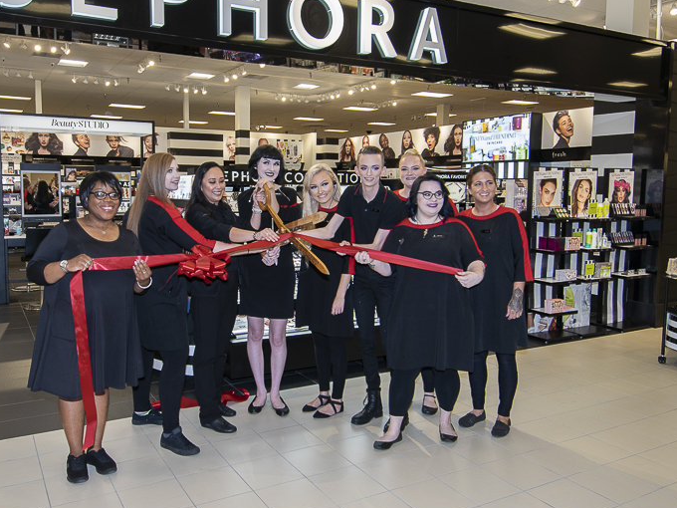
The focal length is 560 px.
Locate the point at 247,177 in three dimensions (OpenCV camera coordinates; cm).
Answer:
(-77, -64, 460)

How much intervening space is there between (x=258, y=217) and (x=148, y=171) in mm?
798

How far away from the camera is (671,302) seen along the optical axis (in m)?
7.52

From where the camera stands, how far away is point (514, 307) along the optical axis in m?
3.66

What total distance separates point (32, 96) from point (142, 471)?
1585 centimetres

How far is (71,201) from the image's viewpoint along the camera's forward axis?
9308mm

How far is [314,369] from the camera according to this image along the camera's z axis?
4.91 meters

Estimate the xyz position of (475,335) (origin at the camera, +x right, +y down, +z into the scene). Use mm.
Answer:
(835, 502, 3618)

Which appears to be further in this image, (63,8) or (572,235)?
(572,235)

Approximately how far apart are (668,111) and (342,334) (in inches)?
215

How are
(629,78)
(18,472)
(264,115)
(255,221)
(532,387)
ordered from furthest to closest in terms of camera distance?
(264,115), (629,78), (532,387), (255,221), (18,472)

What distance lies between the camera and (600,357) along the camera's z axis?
572cm

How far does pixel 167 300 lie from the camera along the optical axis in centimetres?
307

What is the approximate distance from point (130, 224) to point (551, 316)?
4870 mm

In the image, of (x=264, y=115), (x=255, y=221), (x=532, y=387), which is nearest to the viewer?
(x=255, y=221)

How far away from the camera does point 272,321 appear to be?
3.72m

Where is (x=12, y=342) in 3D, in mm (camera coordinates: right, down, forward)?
(-3406, 925, 5544)

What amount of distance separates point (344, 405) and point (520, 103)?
15.2 metres

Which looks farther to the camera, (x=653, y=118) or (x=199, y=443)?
(x=653, y=118)

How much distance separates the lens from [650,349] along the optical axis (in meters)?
6.10

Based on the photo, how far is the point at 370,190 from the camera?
11.9ft

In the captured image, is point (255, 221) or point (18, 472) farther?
point (255, 221)

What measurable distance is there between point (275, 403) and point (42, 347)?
1692 mm
